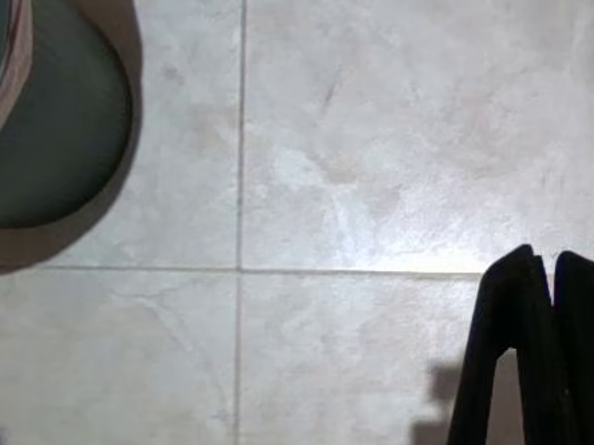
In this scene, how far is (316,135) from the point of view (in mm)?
756

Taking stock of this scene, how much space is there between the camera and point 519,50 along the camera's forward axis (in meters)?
0.73

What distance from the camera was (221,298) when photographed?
29.95 inches

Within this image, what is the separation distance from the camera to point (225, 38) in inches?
30.52

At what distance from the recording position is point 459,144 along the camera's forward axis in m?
0.73

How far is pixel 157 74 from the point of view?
0.78m

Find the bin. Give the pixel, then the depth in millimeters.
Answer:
[56,136], 658 millimeters

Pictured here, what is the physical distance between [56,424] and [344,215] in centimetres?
30.2

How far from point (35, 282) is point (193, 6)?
270 millimetres

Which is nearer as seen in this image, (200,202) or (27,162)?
(27,162)

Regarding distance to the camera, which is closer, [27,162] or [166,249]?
[27,162]

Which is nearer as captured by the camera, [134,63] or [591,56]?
[591,56]

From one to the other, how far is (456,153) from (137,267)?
0.29 m

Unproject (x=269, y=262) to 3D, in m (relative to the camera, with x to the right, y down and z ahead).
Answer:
(-0.020, 0.035, 0.756)

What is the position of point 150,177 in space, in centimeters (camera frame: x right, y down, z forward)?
(-11.8, -3.6, 78.0)

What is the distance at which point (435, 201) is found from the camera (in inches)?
28.88

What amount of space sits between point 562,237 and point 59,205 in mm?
410

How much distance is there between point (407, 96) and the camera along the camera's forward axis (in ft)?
2.44
